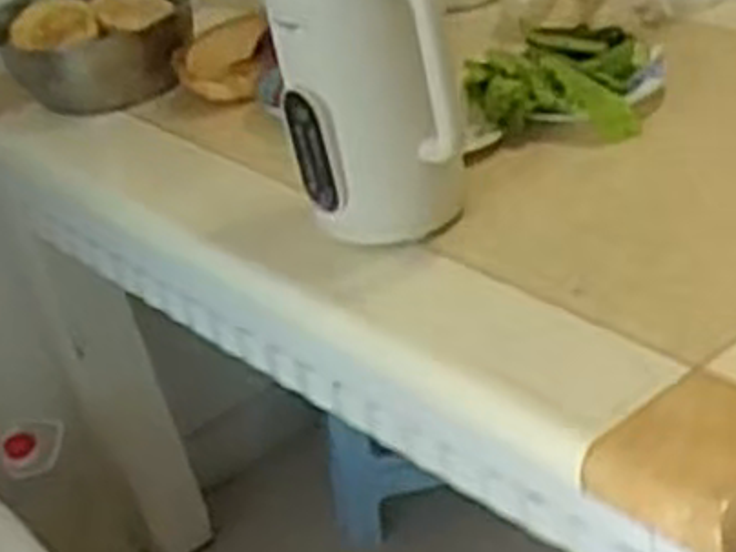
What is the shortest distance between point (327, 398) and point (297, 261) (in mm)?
133

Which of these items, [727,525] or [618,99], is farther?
[618,99]

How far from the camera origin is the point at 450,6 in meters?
1.72

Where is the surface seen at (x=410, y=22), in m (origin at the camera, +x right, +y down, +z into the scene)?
(0.037, -0.202, 1.094)

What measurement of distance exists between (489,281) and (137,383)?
2.745ft

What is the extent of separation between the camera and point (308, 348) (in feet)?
4.12

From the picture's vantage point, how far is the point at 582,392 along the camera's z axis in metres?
1.02

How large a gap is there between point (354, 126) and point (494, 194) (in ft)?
0.56

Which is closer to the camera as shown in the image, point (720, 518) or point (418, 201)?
point (720, 518)

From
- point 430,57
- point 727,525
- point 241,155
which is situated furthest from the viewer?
point 241,155

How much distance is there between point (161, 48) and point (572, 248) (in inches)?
25.10

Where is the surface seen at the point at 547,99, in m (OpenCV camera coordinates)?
(0.176, -0.171, 1.301)

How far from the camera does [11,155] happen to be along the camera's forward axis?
159.9 cm

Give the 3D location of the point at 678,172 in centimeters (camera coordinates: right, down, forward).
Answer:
(28.6, -9.6, 120.9)

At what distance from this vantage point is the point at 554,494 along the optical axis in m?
1.02

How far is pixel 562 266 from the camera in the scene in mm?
1103

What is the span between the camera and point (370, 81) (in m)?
1.12

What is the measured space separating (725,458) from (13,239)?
1101 millimetres

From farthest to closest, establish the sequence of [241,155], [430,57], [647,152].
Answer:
[241,155] > [647,152] > [430,57]

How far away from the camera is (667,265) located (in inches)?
42.71

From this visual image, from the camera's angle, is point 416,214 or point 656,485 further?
point 416,214

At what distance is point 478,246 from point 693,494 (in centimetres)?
36.5

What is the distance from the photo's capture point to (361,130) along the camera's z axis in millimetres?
1145
